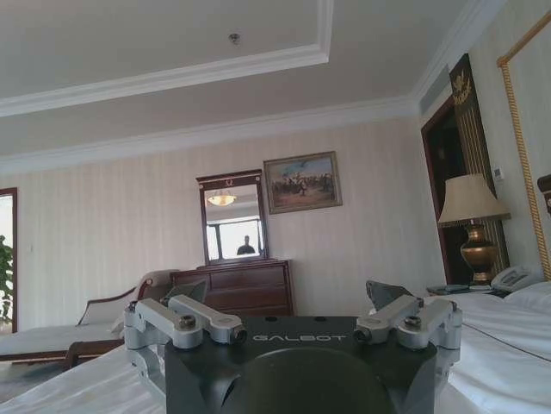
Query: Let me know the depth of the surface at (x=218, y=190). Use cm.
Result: 369.6 cm.
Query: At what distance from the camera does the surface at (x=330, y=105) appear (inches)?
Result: 143.5 in.
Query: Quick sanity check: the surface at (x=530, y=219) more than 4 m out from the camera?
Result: Nope.
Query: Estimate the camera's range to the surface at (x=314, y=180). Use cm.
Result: 361.8 cm.
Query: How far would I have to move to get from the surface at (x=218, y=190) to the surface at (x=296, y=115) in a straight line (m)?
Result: 1.194 m.
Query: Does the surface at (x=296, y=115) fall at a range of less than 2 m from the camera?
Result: Nope.
